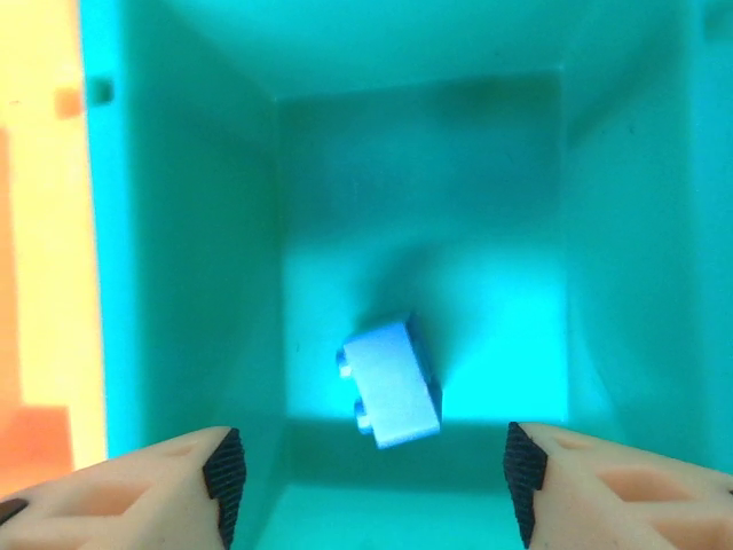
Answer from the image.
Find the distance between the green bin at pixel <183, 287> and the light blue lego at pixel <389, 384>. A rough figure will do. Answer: My estimate is 6 cm.
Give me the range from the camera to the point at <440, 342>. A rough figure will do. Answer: Depth: 15 cm.
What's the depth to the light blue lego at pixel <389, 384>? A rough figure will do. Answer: I'd estimate 13 cm.
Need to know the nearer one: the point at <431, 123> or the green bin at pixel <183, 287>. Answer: The green bin at pixel <183, 287> is closest.
